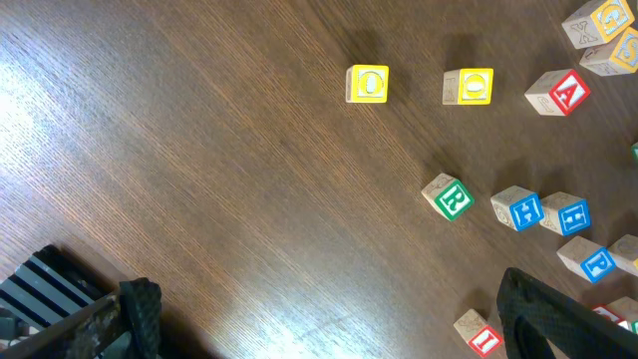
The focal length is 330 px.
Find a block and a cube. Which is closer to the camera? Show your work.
Block: pixel (366, 76), depth ≈ 26.9 cm
Cube: pixel (514, 202), depth ≈ 30.9 cm
Compare the depths: 26.9 < 30.9
Closer to the camera: block
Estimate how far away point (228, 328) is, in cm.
34.4
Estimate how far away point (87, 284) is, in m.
0.309
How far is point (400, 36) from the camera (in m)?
0.293
